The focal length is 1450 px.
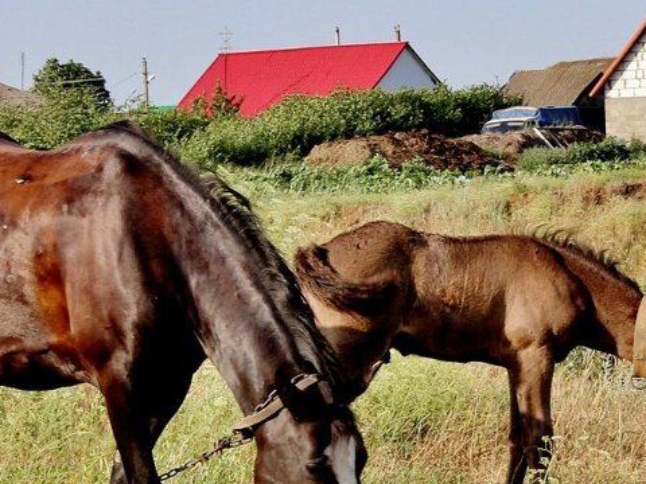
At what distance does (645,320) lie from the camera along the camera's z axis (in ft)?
29.2

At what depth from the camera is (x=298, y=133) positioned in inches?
1688

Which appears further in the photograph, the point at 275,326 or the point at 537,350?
the point at 537,350

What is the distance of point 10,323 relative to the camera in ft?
21.1

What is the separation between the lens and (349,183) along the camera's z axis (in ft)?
111

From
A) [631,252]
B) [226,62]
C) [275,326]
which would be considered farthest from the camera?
[226,62]

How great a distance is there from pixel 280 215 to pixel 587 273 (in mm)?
9246

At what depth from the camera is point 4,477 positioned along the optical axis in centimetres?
804

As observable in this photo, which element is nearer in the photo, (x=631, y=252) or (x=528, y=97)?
(x=631, y=252)

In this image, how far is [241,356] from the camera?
5.70 meters

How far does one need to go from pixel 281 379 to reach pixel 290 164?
32.5 metres

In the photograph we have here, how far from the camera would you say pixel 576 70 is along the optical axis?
77588 millimetres

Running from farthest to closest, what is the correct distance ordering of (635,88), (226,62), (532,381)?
(226,62)
(635,88)
(532,381)

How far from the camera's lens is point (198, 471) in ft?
27.2

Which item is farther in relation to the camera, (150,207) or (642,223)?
(642,223)

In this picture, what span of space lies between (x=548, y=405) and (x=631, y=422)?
1.44 m

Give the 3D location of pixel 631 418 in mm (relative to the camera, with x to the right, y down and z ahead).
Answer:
(2158, 1236, 10091)

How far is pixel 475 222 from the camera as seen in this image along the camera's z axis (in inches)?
1020

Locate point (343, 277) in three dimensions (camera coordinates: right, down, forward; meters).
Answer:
(0.13, 0.22, 8.98)

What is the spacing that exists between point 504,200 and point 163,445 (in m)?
19.1

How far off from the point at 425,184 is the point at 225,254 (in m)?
27.1

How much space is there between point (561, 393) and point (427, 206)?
16009 millimetres

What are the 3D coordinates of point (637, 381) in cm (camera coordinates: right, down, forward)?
(204, 91, 940)
